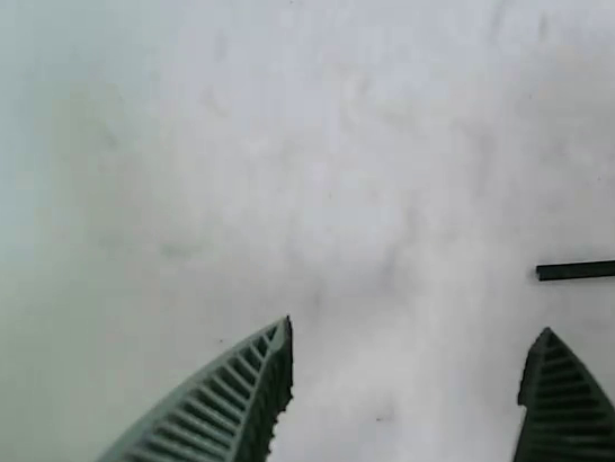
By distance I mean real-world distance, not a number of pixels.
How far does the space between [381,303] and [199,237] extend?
0.059 m

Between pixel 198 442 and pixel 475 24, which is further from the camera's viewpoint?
pixel 475 24

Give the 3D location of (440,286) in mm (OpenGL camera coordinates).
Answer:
(39, -16, -150)

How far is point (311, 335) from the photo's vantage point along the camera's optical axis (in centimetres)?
15.2

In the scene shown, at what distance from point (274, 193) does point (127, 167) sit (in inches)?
1.88

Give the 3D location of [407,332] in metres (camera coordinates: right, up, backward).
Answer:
(0.029, -0.030, -0.149)

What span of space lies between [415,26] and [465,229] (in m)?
0.064

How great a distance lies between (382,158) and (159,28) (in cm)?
8.3

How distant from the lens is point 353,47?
0.159 metres

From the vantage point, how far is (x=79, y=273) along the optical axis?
0.161 metres

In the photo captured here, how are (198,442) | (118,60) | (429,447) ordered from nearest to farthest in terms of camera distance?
(198,442)
(429,447)
(118,60)

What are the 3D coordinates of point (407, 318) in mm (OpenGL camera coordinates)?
(29, -26, -150)

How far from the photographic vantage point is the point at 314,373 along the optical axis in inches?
5.92

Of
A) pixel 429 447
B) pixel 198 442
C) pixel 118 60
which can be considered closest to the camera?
pixel 198 442

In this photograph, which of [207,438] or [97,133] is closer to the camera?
[207,438]

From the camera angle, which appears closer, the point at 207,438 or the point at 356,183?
the point at 207,438

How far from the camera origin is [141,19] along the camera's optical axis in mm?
167

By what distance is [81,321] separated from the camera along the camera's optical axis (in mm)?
159

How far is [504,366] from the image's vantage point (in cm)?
14.6

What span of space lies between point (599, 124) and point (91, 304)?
161 millimetres

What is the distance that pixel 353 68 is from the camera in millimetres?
158

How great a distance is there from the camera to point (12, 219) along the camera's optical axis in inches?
6.50

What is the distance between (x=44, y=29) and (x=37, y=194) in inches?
2.16
